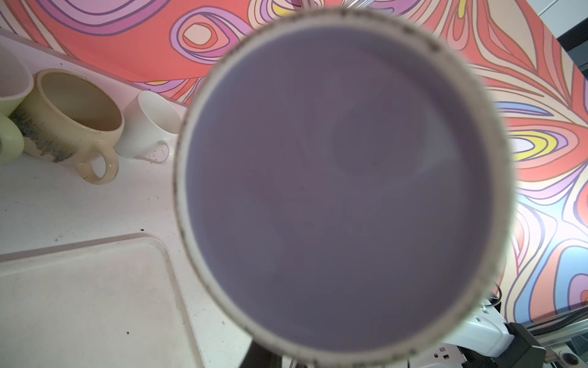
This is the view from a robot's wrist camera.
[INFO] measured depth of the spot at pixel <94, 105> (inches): 11.5
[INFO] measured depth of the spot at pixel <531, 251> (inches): 21.9
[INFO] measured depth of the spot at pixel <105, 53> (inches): 16.7
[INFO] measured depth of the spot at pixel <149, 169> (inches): 15.9
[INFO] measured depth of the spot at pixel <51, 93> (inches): 10.1
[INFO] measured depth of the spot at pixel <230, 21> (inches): 20.2
